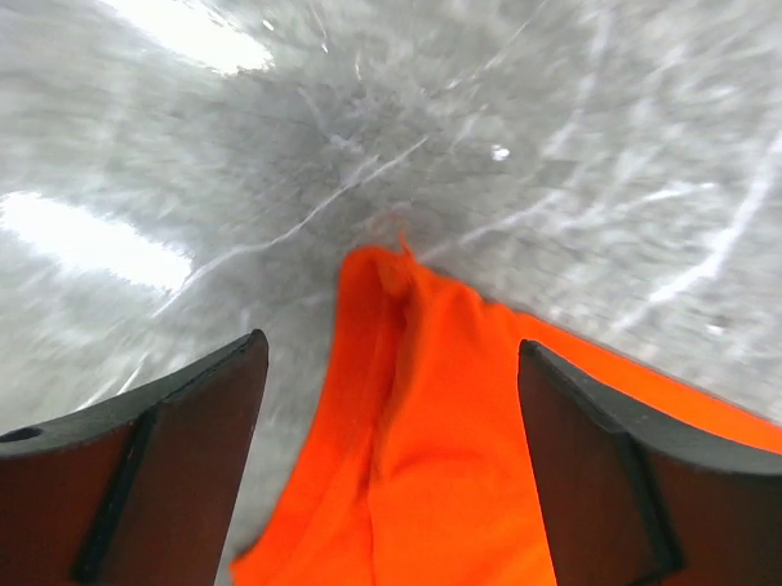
gripper tip distance to the orange cloth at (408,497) (millimeters): 145
